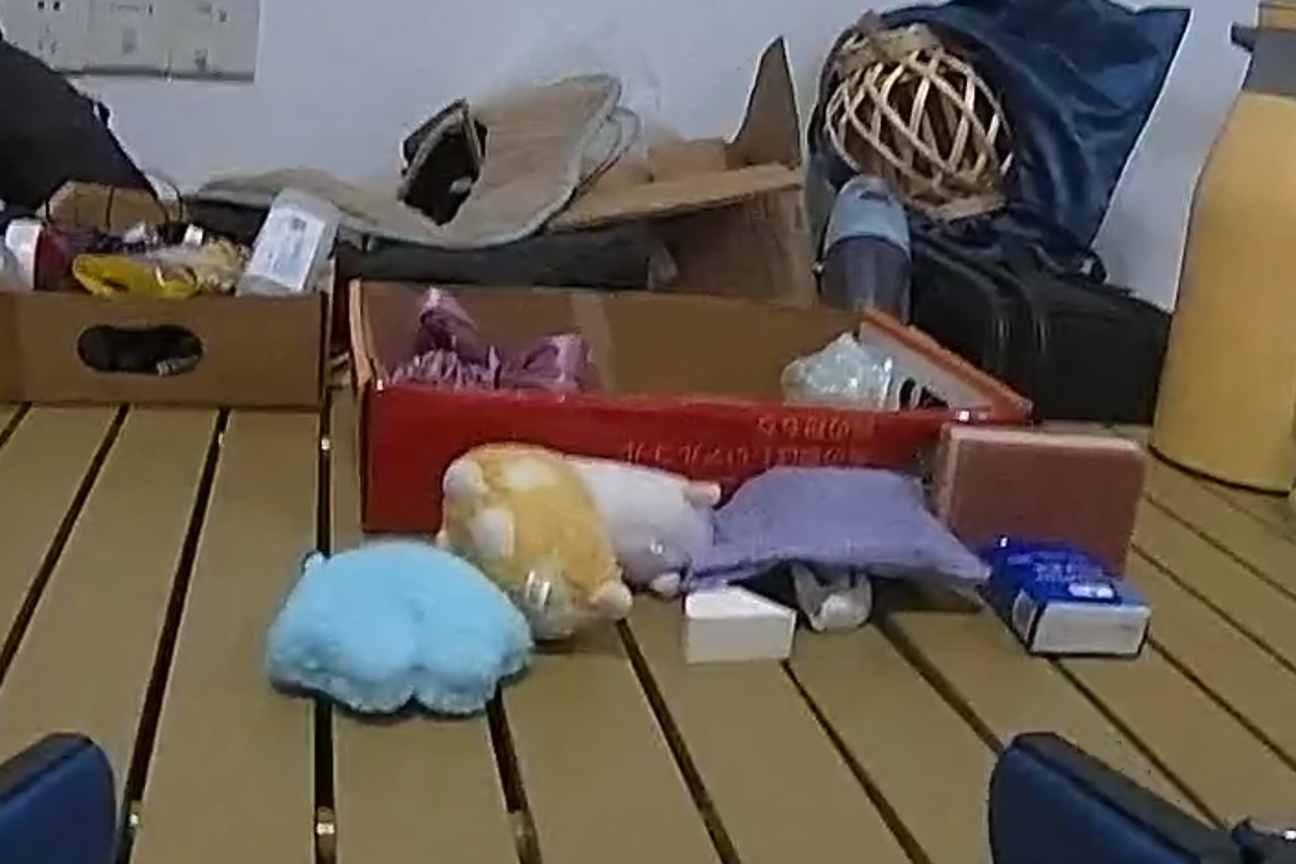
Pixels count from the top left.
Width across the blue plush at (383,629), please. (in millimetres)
90 millimetres.

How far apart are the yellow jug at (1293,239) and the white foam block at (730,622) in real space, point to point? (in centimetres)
48.6 centimetres.

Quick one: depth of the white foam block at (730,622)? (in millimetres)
517 millimetres.

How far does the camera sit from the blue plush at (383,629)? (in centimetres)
46.0 centimetres.

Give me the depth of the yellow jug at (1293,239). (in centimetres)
75.0 centimetres.

